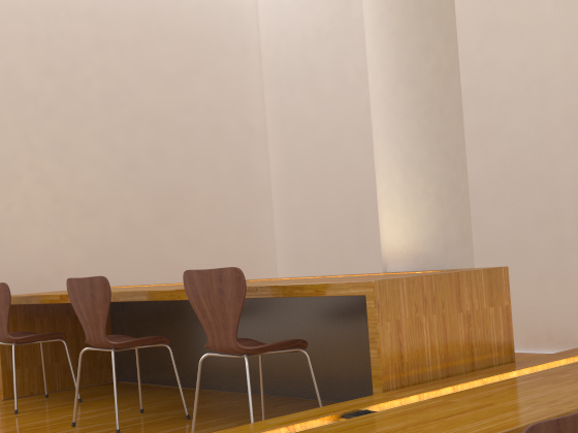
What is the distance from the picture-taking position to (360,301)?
4.19m

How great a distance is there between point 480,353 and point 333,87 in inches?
151

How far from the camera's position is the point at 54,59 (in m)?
6.44

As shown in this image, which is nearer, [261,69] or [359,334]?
[359,334]

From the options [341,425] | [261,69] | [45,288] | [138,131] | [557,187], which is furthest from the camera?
[261,69]

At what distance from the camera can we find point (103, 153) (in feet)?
21.7

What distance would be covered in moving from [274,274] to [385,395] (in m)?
4.53

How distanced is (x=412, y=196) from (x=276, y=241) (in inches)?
140

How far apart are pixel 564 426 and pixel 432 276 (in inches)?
54.8

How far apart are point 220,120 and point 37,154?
5.05 feet

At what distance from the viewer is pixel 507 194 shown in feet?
18.8

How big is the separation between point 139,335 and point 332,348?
5.75 feet

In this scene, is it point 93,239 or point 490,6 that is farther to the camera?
point 93,239

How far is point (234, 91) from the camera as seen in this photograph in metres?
7.40

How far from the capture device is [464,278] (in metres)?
3.41

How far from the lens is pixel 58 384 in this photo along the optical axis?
18.7ft

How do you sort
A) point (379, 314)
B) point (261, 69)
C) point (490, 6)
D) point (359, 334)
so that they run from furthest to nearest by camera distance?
point (261, 69), point (490, 6), point (359, 334), point (379, 314)

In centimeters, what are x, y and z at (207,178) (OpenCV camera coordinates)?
(-62, -29, 716)

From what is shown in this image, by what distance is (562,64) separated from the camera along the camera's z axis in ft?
17.7

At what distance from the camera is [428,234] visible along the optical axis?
402 cm

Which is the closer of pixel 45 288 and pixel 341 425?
pixel 341 425

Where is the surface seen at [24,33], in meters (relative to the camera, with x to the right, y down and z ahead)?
(-1.75, -1.21, 6.32)

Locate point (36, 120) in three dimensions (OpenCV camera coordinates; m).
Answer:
(-1.68, -0.64, 6.32)
